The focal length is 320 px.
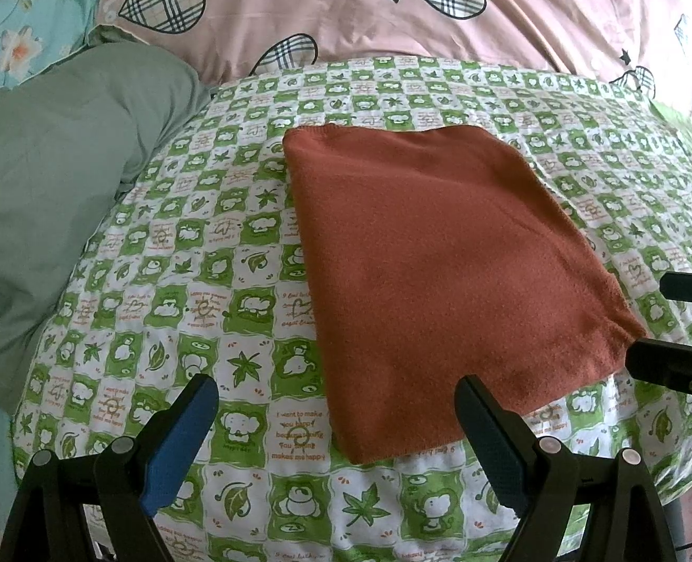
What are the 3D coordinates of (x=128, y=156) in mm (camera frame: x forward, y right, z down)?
(362, -309, -180)

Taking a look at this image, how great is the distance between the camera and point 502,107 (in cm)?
41.9

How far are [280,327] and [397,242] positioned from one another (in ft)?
0.34

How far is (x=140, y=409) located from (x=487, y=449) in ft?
0.77

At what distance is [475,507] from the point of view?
0.482 feet

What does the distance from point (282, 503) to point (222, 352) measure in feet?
0.39

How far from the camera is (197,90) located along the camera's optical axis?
46.7 cm

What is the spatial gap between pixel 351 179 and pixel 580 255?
205mm

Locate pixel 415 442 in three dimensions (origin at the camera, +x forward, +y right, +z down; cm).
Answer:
(15.8, 3.8, 8.7)

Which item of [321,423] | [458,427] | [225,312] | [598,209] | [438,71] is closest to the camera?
[458,427]

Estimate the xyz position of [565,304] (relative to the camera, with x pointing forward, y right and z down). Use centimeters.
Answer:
(19.5, 15.8, 1.6)

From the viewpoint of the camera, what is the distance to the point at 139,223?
1.087 ft

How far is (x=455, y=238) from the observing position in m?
0.23

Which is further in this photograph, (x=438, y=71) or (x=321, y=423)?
(x=438, y=71)

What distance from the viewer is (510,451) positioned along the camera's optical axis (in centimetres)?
7.0

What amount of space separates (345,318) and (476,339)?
81 millimetres

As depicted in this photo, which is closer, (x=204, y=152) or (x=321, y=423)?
(x=321, y=423)

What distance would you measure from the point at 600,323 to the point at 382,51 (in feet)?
1.82

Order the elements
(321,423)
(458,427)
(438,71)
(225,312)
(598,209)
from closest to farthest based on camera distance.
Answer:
1. (458,427)
2. (321,423)
3. (225,312)
4. (598,209)
5. (438,71)

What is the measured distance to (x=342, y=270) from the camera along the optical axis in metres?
0.21

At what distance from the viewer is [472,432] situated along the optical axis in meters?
0.10

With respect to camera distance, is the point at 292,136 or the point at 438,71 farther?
the point at 438,71

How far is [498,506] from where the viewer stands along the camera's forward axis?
14.6 cm
